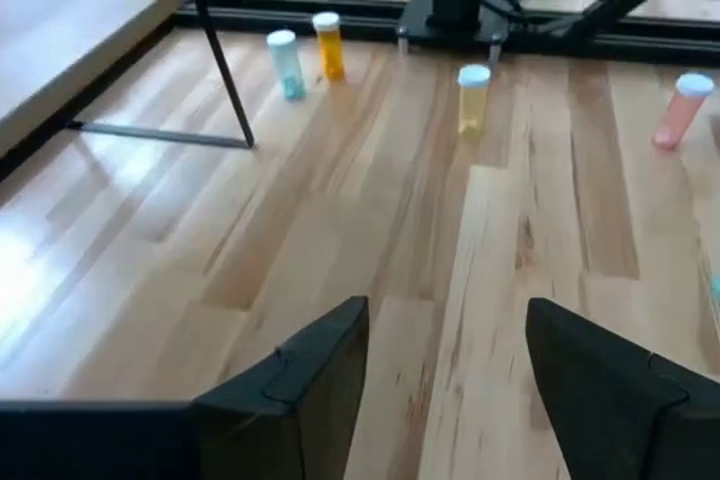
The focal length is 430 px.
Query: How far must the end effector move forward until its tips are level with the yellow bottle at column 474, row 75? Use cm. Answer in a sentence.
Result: The forward distance from the fingertips along the approach axis to the yellow bottle at column 474, row 75 is 29.1 cm.
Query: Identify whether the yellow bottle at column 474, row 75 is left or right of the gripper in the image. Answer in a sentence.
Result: For alignment with the yellow bottle at column 474, row 75, the direction of travel is right.
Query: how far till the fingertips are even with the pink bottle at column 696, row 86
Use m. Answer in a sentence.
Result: Looking down the gripper's axis, the fingertips are behind the pink bottle at column 696, row 86 by 0.273 m.
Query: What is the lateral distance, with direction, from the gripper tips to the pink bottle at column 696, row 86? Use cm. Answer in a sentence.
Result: The lateral shift required before the jaws line up with the pink bottle at column 696, row 86 is 21.6 cm to the right.
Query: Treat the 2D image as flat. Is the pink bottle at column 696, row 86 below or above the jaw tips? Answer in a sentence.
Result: In the 2D image, the pink bottle at column 696, row 86 is above the jaw tips.
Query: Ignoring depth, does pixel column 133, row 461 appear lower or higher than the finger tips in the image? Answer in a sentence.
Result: Pixel column 133, row 461 is lower in the image.
